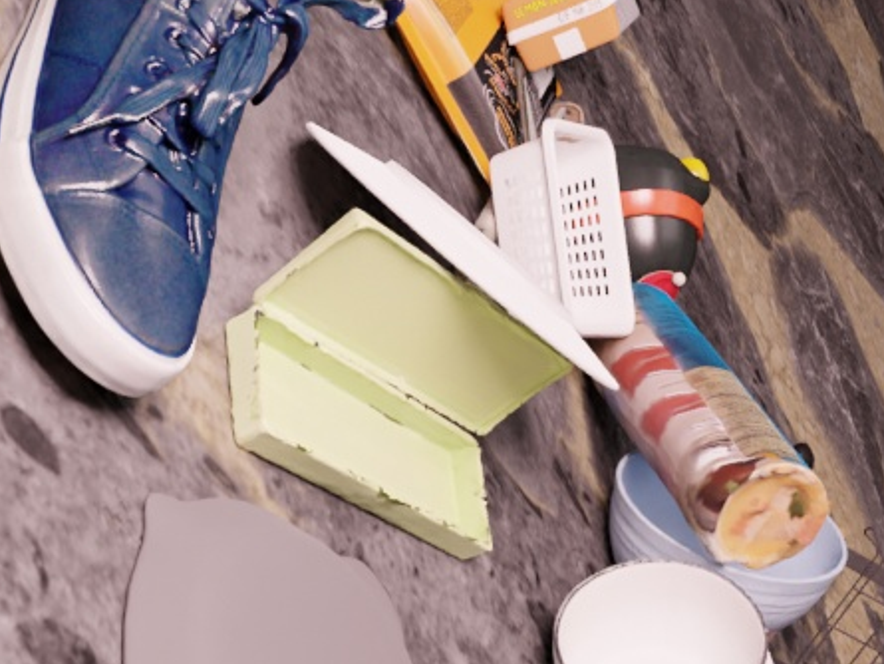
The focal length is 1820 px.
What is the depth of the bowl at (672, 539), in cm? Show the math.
Opposite edges: (607, 506), (835, 582)
Actual size across the line of sight ≈ 14.8 cm
Size in the image = sqrt((835 - 607)^2 + (582 - 506)^2) = 240 px
Depth = focal length * actual size / size in the image = 1820 * 14.8 / 240 = 112.2 cm
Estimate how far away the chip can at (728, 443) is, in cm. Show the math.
Opposite edges: (632, 285), (826, 523)
Actual size across the line of sight ≈ 18.6 cm
Size in the image = sqrt((826 - 632)^2 + (523 - 285)^2) = 307 px
Depth = focal length * actual size / size in the image = 1820 * 18.6 / 307 = 110.3 cm
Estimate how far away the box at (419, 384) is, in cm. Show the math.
Opposite edges: (356, 209), (476, 557)
Actual size across the line of sight ≈ 17.7 cm
Size in the image = sqrt((476 - 356)^2 + (557 - 209)^2) = 368 px
Depth = focal length * actual size / size in the image = 1820 * 17.7 / 368 = 87.5 cm
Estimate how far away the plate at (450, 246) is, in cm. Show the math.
Opposite edges: (307, 123), (617, 385)
Actual size across the line of sight ≈ 21.1 cm
Size in the image = sqrt((617 - 307)^2 + (385 - 123)^2) = 406 px
Depth = focal length * actual size / size in the image = 1820 * 21.1 / 406 = 94.6 cm
